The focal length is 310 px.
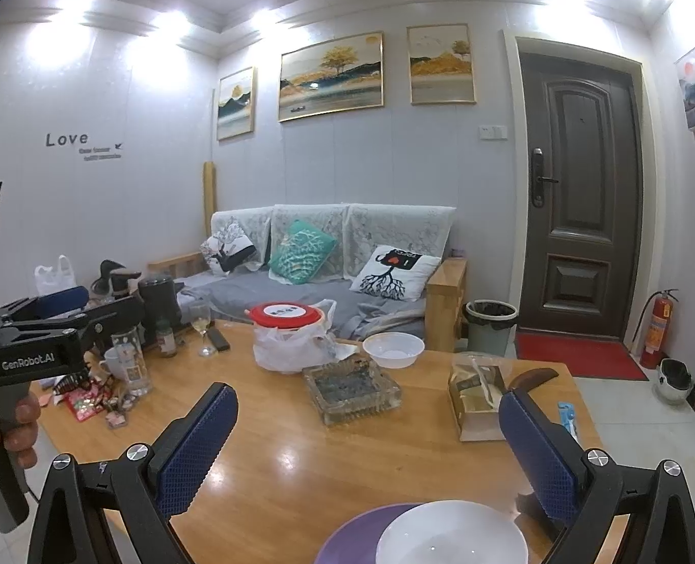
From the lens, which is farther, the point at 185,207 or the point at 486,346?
the point at 185,207

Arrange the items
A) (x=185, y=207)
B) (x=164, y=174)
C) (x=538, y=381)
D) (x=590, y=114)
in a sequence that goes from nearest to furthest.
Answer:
1. (x=538, y=381)
2. (x=590, y=114)
3. (x=164, y=174)
4. (x=185, y=207)

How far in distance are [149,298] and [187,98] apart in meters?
2.156

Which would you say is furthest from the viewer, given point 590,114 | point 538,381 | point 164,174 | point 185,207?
point 185,207

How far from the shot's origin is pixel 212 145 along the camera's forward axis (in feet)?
7.805

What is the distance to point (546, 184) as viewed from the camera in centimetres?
164.7

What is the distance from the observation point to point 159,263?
1970 millimetres

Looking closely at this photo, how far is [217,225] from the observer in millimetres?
2323

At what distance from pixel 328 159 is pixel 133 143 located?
143.9 centimetres

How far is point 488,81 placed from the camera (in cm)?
146.7

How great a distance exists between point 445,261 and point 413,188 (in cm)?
51.1

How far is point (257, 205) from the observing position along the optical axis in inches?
90.78

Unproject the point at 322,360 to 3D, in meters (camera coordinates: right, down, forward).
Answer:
(-0.053, 0.164, 0.643)

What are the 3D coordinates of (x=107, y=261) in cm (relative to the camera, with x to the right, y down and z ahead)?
(-149.0, -15.0, 152.1)

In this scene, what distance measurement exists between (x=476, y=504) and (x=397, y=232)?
5.428ft

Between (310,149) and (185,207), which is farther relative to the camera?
(185,207)

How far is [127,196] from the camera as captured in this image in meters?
1.726

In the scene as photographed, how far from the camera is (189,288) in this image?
5.963 feet

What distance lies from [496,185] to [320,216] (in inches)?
43.06

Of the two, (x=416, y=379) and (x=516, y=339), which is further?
(x=516, y=339)

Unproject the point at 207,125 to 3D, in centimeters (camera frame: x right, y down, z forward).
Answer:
(-123.3, -137.6, 230.5)

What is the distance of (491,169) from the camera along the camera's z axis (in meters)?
1.609

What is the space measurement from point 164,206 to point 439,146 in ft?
6.492
